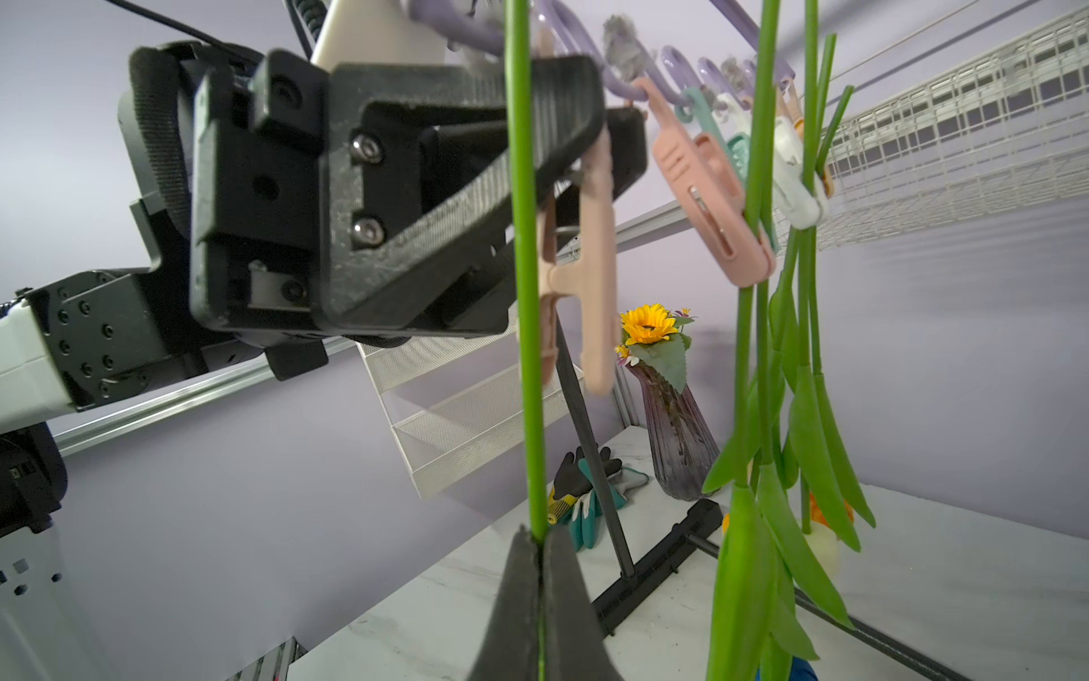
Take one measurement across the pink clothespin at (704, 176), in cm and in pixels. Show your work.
Physical size ≈ 2.1 cm
Edge pixels: (674, 194), (729, 163)
Apparent size = √((729 − 674)² + (194 − 163)²) = 63 px
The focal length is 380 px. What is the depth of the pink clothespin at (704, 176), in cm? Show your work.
Distance from the camera = focal length × physical size ÷ apparent size = 380 × 2.1 ÷ 63 = 12.7 cm
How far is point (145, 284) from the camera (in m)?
0.16
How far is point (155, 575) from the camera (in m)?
0.54
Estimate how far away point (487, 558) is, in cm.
61.9
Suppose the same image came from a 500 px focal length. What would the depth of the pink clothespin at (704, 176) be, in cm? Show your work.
Distance from the camera = focal length × physical size ÷ apparent size = 500 × 2.1 ÷ 63 = 16.7 cm
